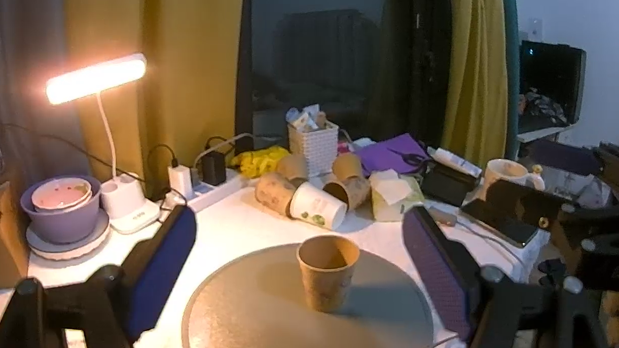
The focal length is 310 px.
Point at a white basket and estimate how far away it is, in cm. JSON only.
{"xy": [317, 145], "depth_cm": 73.7}
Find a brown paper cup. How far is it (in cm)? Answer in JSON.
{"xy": [328, 260], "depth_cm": 37.8}
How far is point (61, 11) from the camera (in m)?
0.38
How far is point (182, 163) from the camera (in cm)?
63.9
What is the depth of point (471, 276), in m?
0.07
